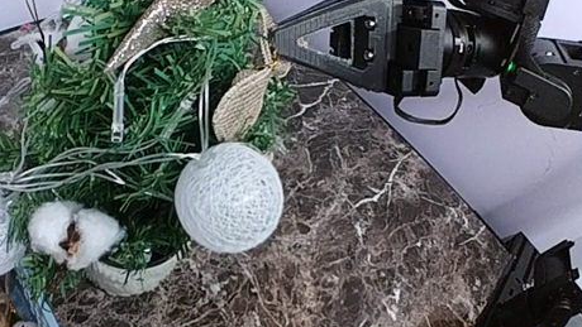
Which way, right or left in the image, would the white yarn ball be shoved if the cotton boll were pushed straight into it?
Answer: right
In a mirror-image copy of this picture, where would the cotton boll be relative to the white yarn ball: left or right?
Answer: right
